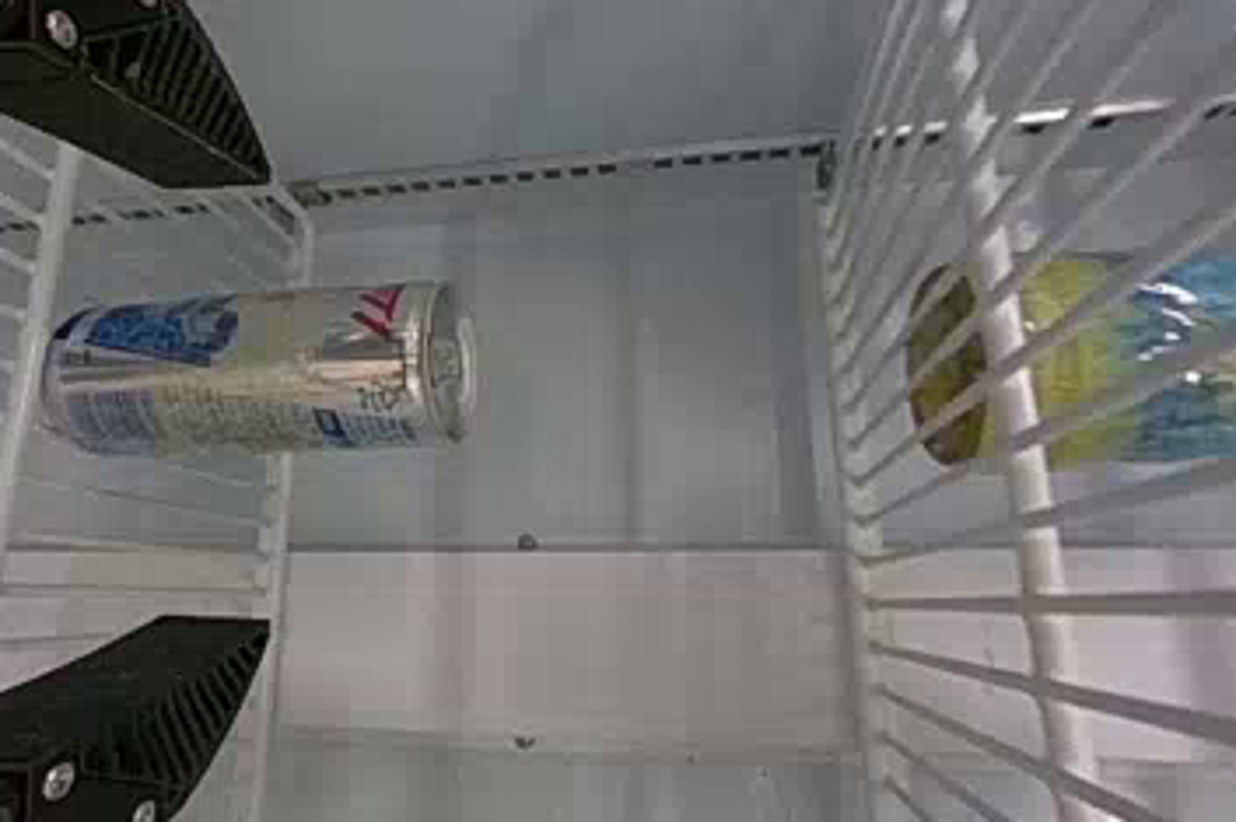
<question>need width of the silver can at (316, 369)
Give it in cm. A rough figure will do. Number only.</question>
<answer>5</answer>
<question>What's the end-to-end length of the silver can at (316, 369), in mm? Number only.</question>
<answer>138</answer>
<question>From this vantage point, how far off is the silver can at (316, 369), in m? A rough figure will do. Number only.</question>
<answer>0.22</answer>
